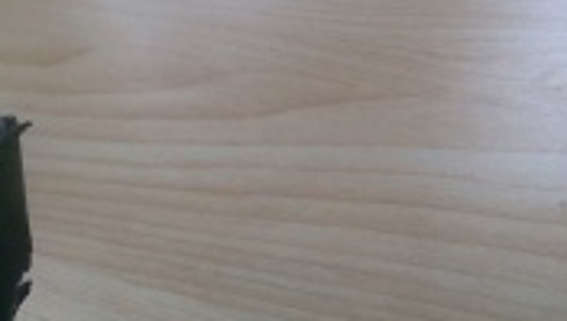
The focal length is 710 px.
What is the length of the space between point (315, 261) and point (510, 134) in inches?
2.64

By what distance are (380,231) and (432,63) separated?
0.07m

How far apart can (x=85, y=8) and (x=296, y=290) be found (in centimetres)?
15.5

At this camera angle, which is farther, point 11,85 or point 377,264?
point 11,85

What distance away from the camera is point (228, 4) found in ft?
0.83

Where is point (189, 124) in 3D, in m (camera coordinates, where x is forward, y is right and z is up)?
(0.204, -0.027, 0.010)

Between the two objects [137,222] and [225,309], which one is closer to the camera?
[225,309]

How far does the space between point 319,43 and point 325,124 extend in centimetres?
4.2

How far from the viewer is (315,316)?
15.2 centimetres

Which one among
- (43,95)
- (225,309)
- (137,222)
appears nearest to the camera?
(225,309)

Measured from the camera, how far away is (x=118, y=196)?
18.3 cm

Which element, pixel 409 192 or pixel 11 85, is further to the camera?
pixel 11 85

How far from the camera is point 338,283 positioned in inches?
6.21

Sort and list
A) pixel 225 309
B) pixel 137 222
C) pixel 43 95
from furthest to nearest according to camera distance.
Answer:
pixel 43 95 > pixel 137 222 > pixel 225 309

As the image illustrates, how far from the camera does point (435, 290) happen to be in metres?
0.15

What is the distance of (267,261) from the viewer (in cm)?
16.4

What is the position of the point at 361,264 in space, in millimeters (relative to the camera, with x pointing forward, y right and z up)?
(162, 17, -23)

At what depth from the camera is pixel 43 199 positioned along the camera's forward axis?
185 mm

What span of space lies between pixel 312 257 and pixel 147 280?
0.04 meters

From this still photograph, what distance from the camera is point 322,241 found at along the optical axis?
16.8 cm

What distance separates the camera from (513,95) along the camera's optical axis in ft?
0.67

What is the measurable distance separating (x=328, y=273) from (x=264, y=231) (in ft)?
0.07

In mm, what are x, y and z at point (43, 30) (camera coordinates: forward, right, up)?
(250, -87, 47)
